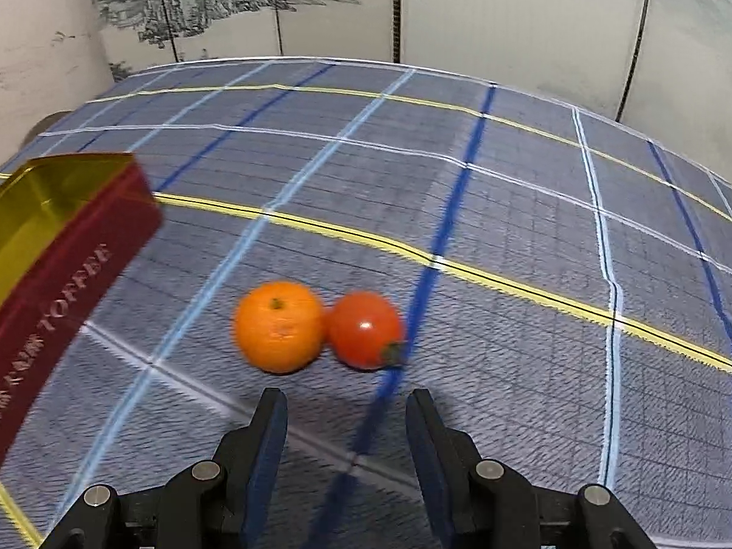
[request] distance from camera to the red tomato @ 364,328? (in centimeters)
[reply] About 13.7cm.
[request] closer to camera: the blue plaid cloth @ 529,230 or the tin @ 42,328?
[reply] The tin, it seems.
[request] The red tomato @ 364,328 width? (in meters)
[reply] It's about 0.030m across.
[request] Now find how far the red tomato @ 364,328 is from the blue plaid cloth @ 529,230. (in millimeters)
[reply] About 135mm.
